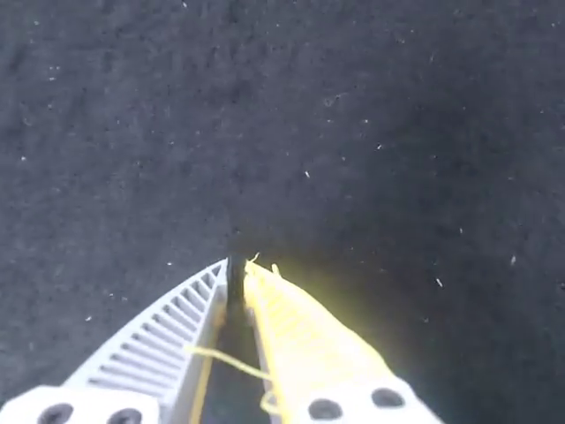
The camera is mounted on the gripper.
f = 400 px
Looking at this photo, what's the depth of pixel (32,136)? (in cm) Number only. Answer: 14.3
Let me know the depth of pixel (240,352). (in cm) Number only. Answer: 13.1
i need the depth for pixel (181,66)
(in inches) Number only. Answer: 5.8
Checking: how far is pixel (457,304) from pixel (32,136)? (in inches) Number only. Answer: 6.4
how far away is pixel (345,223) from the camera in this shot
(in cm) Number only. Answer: 14.4
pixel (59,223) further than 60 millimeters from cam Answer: yes
